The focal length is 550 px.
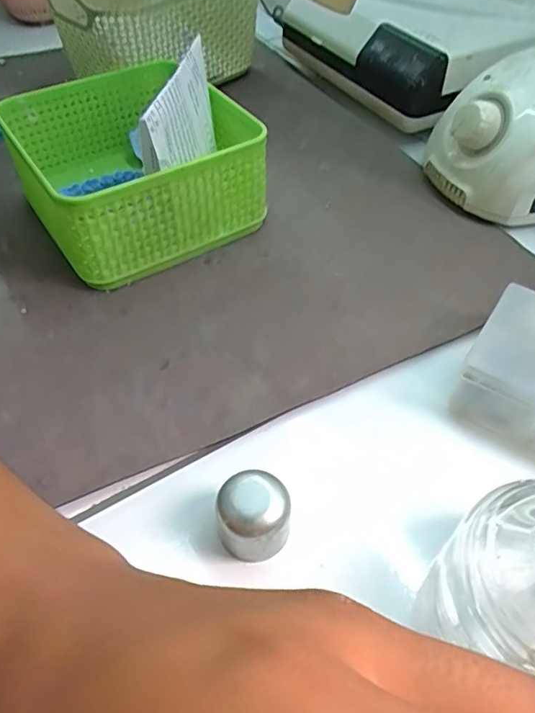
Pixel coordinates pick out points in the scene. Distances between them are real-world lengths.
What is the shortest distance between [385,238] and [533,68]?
0.465ft

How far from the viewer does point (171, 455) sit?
0.251 meters

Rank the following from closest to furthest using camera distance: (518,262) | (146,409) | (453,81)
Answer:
(146,409) < (518,262) < (453,81)

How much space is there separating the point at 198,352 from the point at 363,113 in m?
0.286

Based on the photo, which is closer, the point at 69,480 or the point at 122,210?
the point at 69,480

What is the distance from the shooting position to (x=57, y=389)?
274mm

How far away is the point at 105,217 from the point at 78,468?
0.423 feet

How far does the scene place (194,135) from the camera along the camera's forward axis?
324mm

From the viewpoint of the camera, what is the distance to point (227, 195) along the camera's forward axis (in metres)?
0.322

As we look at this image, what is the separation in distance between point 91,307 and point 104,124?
5.82 inches

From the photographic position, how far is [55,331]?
301 mm

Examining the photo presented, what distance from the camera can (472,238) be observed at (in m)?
0.354

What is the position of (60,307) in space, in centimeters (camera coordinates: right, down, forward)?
(-11.9, -2.8, 31.4)

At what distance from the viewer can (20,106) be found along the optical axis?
1.120 feet

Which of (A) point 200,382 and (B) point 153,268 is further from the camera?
(B) point 153,268

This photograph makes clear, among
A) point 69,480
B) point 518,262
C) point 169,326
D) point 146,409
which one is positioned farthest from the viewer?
point 518,262

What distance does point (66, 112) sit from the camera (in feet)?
1.176

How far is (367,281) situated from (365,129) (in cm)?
18.1

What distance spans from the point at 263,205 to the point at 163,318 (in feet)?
0.341

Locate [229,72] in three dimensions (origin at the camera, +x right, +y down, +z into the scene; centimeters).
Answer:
(-3.4, -25.0, 48.0)

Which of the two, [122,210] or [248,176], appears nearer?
[122,210]

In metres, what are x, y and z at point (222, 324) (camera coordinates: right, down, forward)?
(-0.025, -0.018, 0.303)

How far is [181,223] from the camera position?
1.044ft
